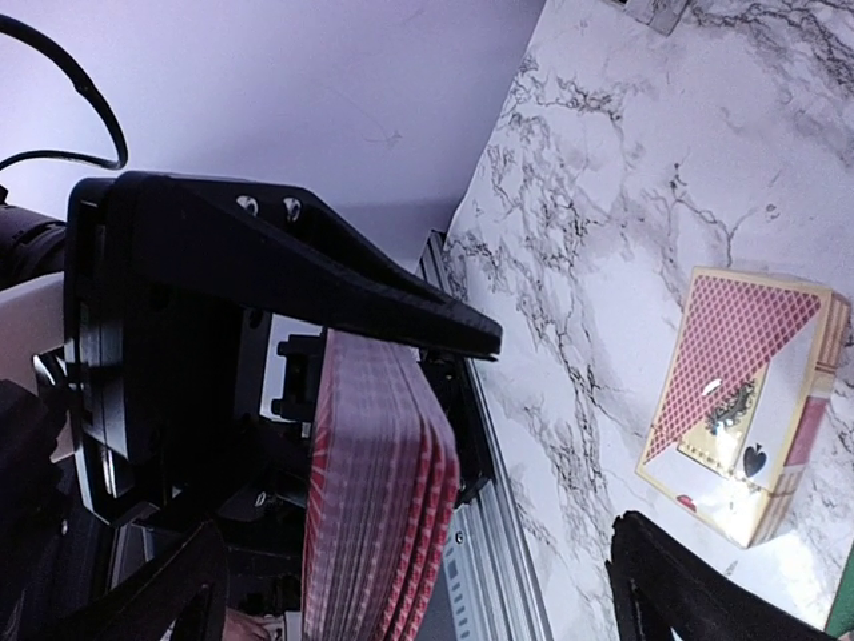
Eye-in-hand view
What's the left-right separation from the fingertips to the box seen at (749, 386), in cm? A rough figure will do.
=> 11 cm right.
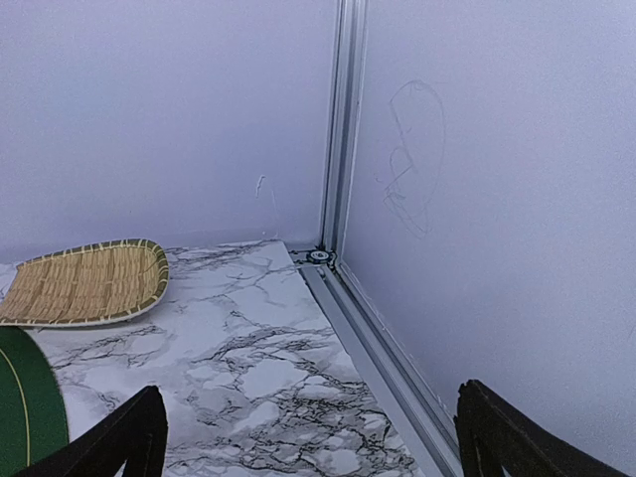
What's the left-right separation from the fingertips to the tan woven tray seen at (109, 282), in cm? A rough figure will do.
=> 24 cm left.
